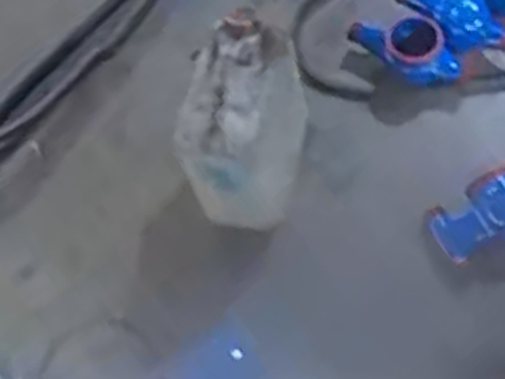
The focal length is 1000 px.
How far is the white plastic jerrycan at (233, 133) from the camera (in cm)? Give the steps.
Edges: (260, 18), (215, 224)
Actual size: about 26.8 cm
Size in the image = sqrt((260 - 215)^2 + (224 - 18)^2) = 211 px
Depth = focal length * actual size / size in the image = 1000 * 26.8 / 211 = 127.0 cm
